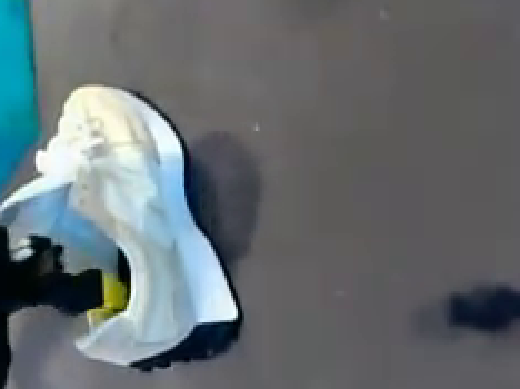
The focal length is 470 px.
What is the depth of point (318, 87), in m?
0.313
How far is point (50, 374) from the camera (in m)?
0.635
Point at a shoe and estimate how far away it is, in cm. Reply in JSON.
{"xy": [114, 158], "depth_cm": 38.3}
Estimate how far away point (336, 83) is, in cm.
30.3
